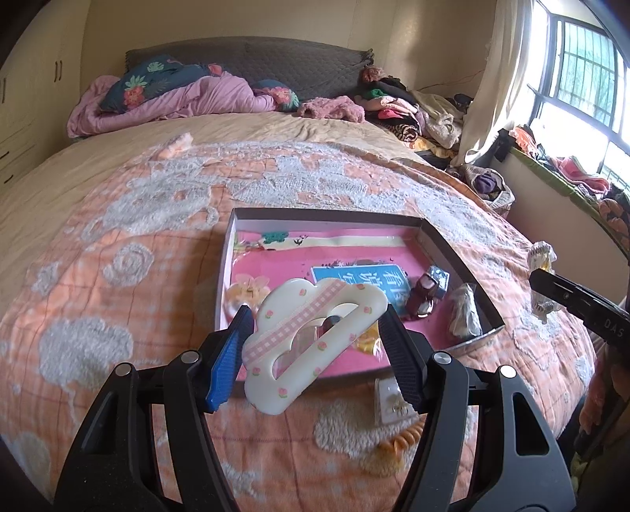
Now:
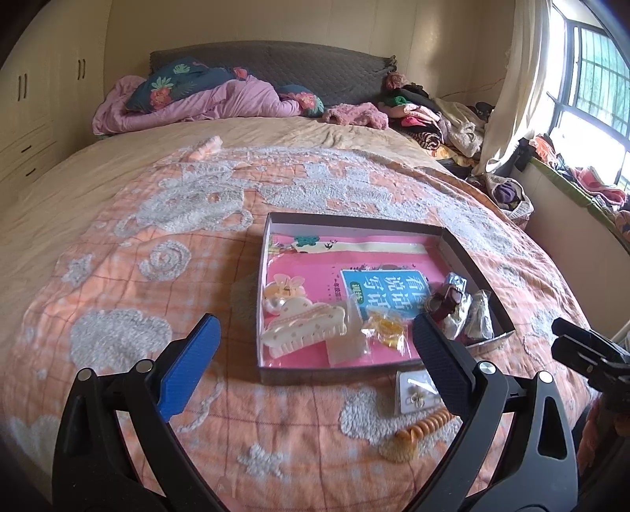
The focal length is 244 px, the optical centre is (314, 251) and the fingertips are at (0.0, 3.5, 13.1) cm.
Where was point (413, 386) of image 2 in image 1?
[395, 394]
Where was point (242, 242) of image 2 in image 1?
[207, 241]
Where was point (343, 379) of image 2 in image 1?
[316, 389]
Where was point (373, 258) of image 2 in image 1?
[346, 253]
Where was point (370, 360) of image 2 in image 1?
[344, 368]
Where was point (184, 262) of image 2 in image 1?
[146, 265]
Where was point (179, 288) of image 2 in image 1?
[142, 293]
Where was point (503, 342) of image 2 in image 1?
[491, 338]
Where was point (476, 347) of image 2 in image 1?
[464, 346]
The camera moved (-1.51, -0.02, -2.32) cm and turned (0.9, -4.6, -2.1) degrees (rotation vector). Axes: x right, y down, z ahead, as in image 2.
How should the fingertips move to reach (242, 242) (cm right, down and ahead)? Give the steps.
Same point in image 1: (207, 241)
Lens distortion: too large to triangulate
Estimated depth ≈ 32.9 cm
Right of the camera ≈ -10.0 cm
Down from the camera ≈ -1.3 cm
From the fingertips = (right, down, depth) − fingertips = (-10.0, -1.3, 32.9) − (0.0, 3.5, 13.1) = (-10.0, -4.8, 19.8) cm
Between the fingers? no
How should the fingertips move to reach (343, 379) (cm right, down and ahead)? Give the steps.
Same point in image 1: (316, 389)
Lens distortion: too large to triangulate
Estimated depth ≈ 19.0 cm
Right of the camera ≈ 2.6 cm
Down from the camera ≈ 11.1 cm
From the fingertips = (right, down, depth) − fingertips = (2.6, 11.1, 19.0) − (0.0, 3.5, 13.1) = (2.6, 7.6, 5.9) cm
Between the fingers? no
